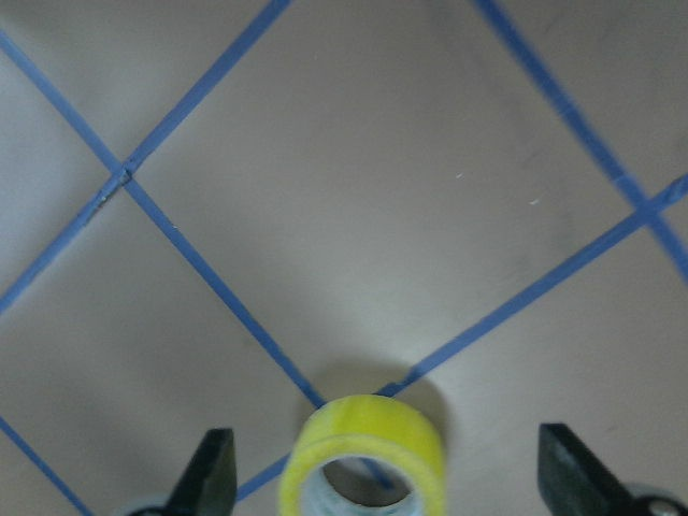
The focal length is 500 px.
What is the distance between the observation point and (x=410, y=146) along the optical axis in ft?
1.018

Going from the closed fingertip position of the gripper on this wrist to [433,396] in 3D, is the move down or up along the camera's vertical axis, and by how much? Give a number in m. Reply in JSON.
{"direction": "down", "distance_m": 0.039}

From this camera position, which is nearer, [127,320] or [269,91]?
[269,91]

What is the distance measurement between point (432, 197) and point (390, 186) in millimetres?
27

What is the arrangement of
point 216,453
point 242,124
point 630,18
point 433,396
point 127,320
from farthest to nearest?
point 127,320 → point 433,396 → point 242,124 → point 630,18 → point 216,453

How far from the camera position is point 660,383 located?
0.321m

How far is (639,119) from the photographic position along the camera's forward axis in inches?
11.24

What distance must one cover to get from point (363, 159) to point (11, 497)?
43.2 centimetres

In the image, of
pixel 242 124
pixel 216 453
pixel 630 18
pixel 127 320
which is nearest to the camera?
pixel 216 453

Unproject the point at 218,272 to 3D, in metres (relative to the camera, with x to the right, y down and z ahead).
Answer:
(-0.090, 0.010, 0.353)

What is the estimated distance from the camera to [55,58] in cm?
33.4

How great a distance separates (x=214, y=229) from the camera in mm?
345

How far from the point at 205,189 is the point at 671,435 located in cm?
35.1

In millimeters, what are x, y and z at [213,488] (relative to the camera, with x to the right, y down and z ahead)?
(-33, 57, 122)

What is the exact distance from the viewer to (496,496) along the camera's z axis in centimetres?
36.1

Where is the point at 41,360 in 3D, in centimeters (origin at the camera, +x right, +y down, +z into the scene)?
(-24.3, 8.2, 39.8)

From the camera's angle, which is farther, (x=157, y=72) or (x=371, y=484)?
(x=371, y=484)

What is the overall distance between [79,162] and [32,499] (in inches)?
12.06

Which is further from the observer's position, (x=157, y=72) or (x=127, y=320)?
(x=127, y=320)

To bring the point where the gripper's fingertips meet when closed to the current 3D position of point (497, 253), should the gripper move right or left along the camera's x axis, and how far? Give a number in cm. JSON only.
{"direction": "right", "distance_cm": 8.4}

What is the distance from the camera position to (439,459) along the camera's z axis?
0.331 m

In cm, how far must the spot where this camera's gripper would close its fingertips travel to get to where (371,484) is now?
24.5

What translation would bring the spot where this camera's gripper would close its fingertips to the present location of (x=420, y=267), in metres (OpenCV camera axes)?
(0.037, -0.052, 0.168)

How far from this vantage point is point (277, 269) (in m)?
0.345

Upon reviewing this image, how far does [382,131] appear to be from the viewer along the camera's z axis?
31.1cm

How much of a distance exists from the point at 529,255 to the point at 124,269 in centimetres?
28.2

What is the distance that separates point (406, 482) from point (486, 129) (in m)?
0.257
